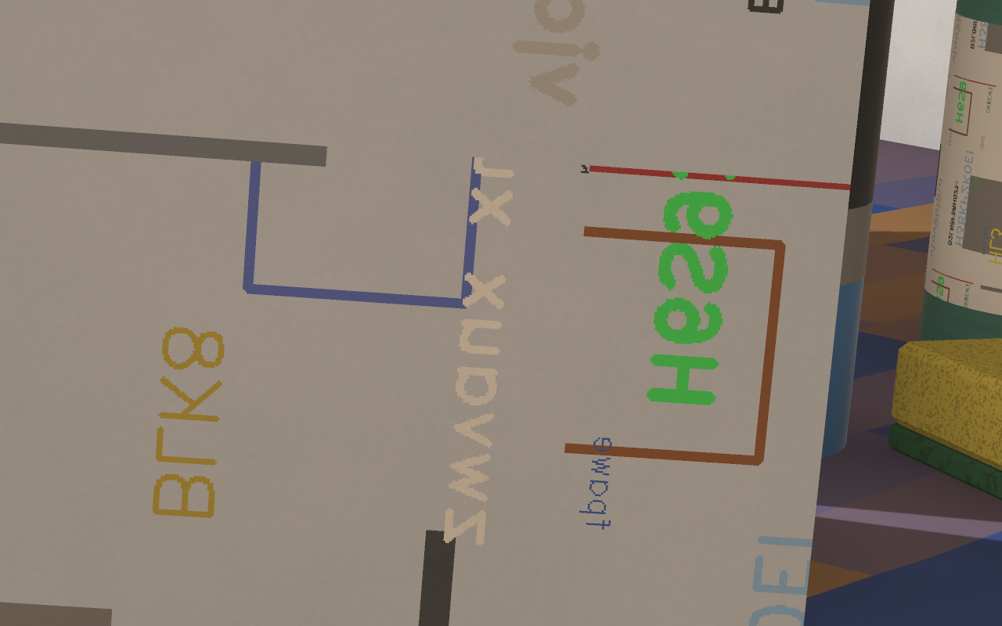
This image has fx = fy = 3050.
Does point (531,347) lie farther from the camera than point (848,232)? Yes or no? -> no
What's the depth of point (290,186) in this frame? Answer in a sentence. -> The range from the camera to point (290,186) is 38.2 cm.
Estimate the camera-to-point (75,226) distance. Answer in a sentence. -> Point (75,226) sits 38.2 cm from the camera.
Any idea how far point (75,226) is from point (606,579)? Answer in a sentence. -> The Euclidean distance from point (75,226) to point (606,579) measures 8.2 cm.
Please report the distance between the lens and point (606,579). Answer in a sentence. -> Measured from the camera, point (606,579) is 39.5 cm away.
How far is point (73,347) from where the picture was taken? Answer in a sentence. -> Point (73,347) has a depth from the camera of 38.5 cm.
